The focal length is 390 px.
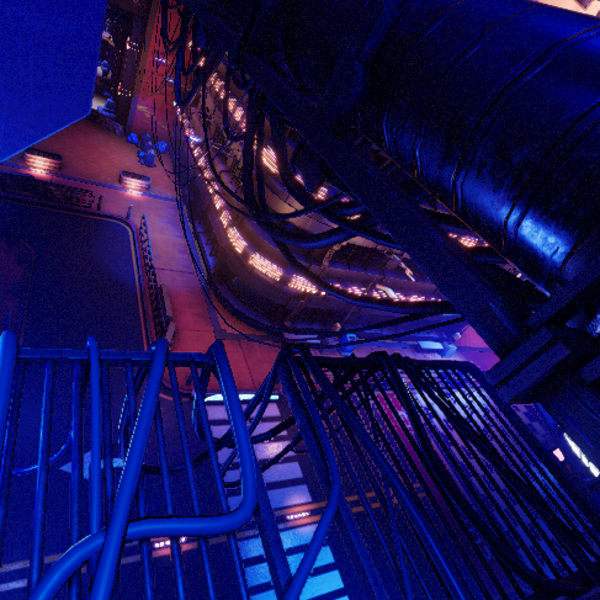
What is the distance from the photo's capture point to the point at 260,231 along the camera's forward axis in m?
20.9

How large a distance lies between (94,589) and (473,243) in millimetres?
24586

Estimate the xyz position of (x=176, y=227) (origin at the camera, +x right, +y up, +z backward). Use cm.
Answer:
(-893, 523, -2759)

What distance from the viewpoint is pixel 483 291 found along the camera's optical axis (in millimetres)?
2052

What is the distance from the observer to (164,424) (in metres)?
16.3

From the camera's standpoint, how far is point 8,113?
28.8ft

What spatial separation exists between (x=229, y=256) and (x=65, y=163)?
15.6 metres

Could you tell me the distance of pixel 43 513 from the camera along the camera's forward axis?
1901 mm

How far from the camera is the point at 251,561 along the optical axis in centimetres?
1410

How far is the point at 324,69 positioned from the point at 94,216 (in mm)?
24764

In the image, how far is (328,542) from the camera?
52.6 ft

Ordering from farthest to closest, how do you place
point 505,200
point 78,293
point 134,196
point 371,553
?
point 134,196 > point 78,293 > point 371,553 > point 505,200

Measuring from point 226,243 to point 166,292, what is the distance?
4.74 meters

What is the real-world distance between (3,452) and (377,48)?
359 centimetres

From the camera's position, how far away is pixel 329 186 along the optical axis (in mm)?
18227

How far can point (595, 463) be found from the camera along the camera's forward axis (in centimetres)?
162

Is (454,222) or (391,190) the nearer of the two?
(391,190)

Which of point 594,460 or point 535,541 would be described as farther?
point 535,541

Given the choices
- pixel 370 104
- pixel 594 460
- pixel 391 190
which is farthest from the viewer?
pixel 370 104

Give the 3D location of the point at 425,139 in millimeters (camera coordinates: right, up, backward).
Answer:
(872, 1132, -2878)

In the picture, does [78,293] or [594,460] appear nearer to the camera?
[594,460]

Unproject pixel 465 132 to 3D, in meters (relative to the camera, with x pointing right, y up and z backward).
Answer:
(1.01, 1.04, -2.54)

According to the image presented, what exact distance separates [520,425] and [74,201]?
26.9 m
